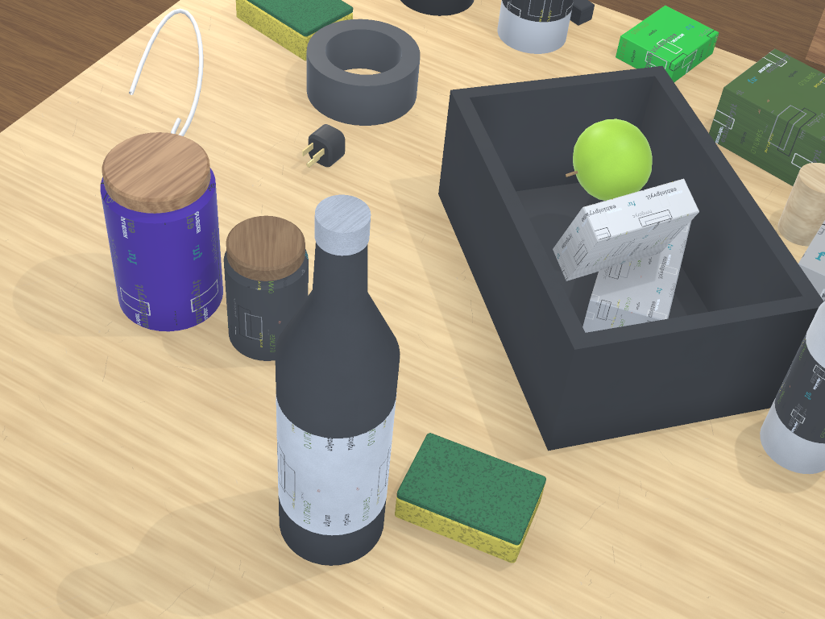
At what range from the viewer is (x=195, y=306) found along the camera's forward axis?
3.093ft

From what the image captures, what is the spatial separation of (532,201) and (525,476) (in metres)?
0.332

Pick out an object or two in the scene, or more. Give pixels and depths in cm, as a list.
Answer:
- jar [263,282]: 87.8 cm

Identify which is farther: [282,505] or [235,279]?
[235,279]

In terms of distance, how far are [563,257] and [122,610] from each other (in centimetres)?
41.6

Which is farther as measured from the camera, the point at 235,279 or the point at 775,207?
the point at 775,207

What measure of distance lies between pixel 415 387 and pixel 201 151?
0.249 m

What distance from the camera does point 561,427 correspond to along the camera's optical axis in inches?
34.89

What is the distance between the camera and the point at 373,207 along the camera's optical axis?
1.078 metres

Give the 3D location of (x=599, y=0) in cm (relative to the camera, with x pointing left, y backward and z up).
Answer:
(-44.7, -281.5, 74.1)

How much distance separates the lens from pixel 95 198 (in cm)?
106.0

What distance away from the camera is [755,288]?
3.060ft

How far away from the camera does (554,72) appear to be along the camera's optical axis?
48.85 inches

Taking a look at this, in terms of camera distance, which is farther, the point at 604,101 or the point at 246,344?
the point at 604,101

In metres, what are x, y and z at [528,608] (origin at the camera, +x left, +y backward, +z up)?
(-0.080, -0.813, -0.207)

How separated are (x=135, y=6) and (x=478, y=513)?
2.127 meters

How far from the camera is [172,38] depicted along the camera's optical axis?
48.56 inches

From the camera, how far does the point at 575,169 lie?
3.216 ft
